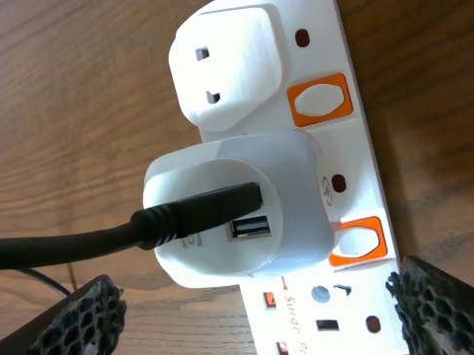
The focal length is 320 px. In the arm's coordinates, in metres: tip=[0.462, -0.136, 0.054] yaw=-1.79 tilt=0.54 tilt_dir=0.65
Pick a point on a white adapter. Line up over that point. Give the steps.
White adapter: pixel (278, 241)
Where the gripper would land: (254, 285)
Offset right in the image ≈ 0.009 m
Offset up in the image ≈ 0.016 m
Image right, in the arm's axes = (cos(yaw), sin(yaw)) = (cos(-1.79), sin(-1.79)) = (-0.217, -0.976)
Image up, in the arm's axes = (-sin(yaw), cos(yaw)) = (0.976, -0.217)
Move = offset right * image right + offset up * image up = 0.009 * (-0.217, -0.976) + 0.016 * (0.976, -0.217) = (0.014, -0.012) m
Target = tip + move = (0.462, -0.136) + (0.014, -0.012) = (0.476, -0.148) m
Length of the move = sqrt(0.014^2 + (-0.012)^2) = 0.018 m
Lined up before the move (within 0.02 m)? 0.018 < 0.02, so yes
